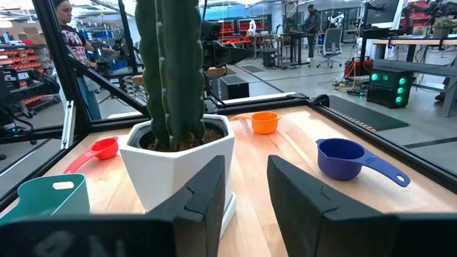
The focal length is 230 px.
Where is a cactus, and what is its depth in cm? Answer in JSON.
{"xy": [172, 52], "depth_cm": 22.6}
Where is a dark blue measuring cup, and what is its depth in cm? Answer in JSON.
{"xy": [333, 163], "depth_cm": 37.6}
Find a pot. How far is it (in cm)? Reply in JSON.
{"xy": [161, 170], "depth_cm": 23.7}
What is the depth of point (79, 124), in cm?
70.5
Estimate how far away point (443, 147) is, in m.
2.093
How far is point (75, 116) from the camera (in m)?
0.690
